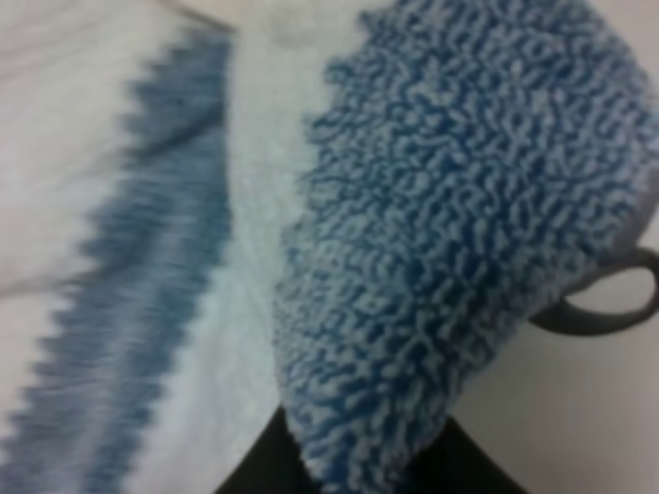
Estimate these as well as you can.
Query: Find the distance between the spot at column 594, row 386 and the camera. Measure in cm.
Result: 27.5
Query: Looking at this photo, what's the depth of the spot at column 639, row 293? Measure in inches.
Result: 10.6
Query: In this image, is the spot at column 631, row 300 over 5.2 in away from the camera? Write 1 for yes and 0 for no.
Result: 1
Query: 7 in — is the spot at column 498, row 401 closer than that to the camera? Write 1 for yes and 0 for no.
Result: 0
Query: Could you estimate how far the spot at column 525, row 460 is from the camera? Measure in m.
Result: 0.276
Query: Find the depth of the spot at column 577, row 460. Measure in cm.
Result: 28.2
